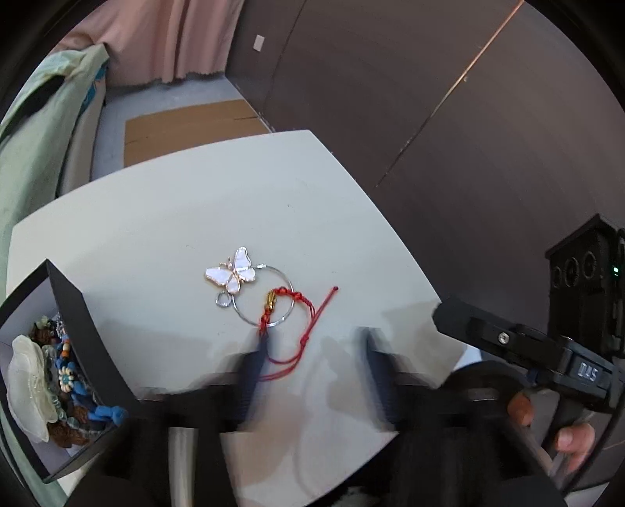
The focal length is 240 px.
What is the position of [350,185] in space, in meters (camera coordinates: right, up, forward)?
(0.045, 0.105, 0.280)

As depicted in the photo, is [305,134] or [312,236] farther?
[305,134]

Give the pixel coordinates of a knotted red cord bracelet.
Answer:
(291,323)

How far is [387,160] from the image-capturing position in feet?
1.98

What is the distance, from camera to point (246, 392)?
0.07 meters

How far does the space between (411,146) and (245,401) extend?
2.120 feet

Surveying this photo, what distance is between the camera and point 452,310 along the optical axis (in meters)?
0.10

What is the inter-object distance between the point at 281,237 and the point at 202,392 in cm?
16.5

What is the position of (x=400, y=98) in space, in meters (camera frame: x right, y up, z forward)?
(0.226, 0.451, 0.479)

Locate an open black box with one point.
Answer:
(74, 323)

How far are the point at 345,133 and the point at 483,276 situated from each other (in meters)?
0.59

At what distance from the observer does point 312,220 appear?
237mm

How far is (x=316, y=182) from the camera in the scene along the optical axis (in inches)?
10.36

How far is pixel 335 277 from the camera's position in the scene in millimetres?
217

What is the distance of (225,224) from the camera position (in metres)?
0.20

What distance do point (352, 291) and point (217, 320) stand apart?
0.391 feet

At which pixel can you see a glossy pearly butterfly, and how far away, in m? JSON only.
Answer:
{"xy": [233, 270], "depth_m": 0.185}

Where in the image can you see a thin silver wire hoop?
(265, 296)

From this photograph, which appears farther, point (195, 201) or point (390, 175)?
point (390, 175)

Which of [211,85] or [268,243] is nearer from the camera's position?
[268,243]

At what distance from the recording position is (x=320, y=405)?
161 mm

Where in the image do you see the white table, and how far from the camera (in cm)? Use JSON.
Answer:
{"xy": [164, 218], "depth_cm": 18.4}
